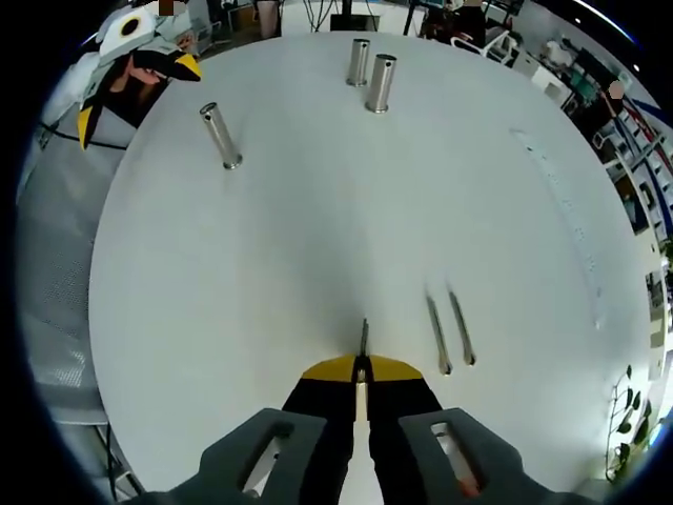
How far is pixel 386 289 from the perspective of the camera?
138 mm

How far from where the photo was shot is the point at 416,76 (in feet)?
0.81

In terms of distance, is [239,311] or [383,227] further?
[383,227]

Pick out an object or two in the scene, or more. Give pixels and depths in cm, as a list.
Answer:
- cotter pin [365,337]: 12.6 cm

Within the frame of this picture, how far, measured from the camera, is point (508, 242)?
0.516 ft

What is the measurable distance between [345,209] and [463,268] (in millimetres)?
95

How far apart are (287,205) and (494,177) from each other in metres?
0.20

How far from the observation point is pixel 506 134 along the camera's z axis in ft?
0.71

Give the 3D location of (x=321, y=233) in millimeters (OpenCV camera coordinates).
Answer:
(-19, -16, 148)

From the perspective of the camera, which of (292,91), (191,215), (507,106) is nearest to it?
(191,215)

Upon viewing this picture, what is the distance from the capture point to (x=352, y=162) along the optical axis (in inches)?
6.71

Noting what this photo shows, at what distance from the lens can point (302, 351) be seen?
122 mm

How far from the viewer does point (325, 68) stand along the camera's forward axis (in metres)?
0.23

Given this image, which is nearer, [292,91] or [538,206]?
[538,206]

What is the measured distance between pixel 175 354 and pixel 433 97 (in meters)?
0.39

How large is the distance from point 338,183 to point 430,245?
0.08 m

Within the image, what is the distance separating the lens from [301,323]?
12.7 centimetres

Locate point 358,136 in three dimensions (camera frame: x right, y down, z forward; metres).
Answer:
(0.007, -0.110, 0.182)
